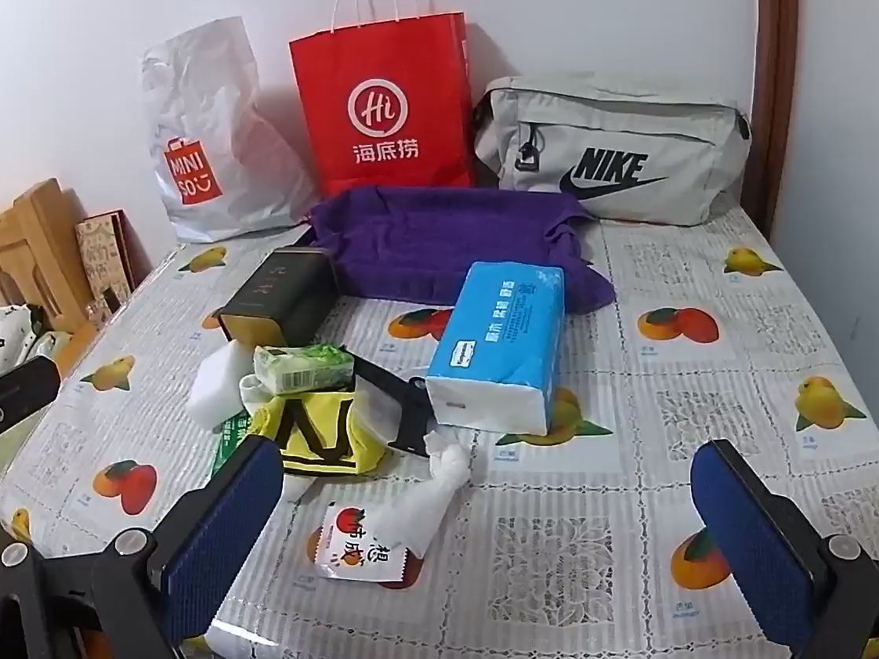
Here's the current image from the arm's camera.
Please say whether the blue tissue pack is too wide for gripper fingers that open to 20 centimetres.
no
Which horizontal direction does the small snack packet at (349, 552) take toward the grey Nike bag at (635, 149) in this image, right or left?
right
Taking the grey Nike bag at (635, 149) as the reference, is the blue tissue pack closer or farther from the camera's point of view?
closer
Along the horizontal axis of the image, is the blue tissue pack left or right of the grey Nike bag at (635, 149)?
left
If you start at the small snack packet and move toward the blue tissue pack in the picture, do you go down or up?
up
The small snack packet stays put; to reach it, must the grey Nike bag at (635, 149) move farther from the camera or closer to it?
closer
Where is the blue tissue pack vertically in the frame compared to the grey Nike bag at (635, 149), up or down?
down
